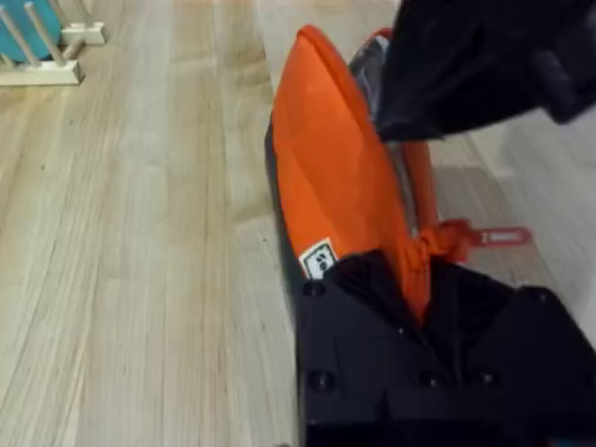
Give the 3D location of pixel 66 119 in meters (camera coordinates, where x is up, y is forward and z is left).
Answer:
(0.091, 0.392, 0.203)

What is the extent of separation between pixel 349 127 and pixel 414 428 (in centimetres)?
13.2

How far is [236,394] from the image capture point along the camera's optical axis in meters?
0.238

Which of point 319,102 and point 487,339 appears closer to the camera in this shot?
point 487,339

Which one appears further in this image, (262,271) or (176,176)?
(176,176)

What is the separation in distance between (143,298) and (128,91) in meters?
0.221

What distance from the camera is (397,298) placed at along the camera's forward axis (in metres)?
0.159

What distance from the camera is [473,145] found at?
0.333 m

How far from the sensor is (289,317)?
0.262 metres

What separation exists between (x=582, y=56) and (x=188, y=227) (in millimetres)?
247

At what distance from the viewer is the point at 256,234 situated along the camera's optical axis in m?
0.300

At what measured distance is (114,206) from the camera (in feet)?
1.067

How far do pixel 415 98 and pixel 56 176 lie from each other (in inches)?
11.80

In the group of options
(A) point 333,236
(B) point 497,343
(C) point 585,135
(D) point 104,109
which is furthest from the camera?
(D) point 104,109

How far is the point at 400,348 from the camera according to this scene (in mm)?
135

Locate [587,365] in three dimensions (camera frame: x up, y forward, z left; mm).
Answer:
(-39, 124, -79)

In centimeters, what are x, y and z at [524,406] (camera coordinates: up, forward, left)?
(-4.2, 10.5, -5.2)

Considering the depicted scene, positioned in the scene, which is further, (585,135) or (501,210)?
(585,135)

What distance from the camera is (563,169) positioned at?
1.024 feet

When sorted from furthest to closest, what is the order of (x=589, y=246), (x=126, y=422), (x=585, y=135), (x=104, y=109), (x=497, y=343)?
1. (x=104, y=109)
2. (x=585, y=135)
3. (x=589, y=246)
4. (x=126, y=422)
5. (x=497, y=343)

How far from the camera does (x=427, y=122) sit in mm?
153

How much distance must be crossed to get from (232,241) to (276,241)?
2.9cm

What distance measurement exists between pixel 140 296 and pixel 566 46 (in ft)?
0.816
